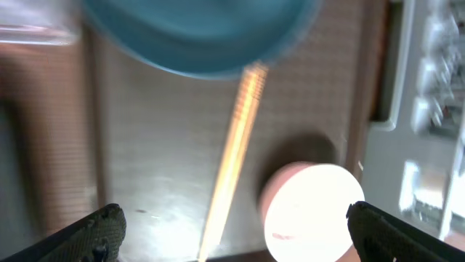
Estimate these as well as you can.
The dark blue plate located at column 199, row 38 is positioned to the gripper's left.
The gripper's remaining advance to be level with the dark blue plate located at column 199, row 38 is 168 millimetres.
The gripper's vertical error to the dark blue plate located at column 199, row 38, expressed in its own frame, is 53 millimetres up.
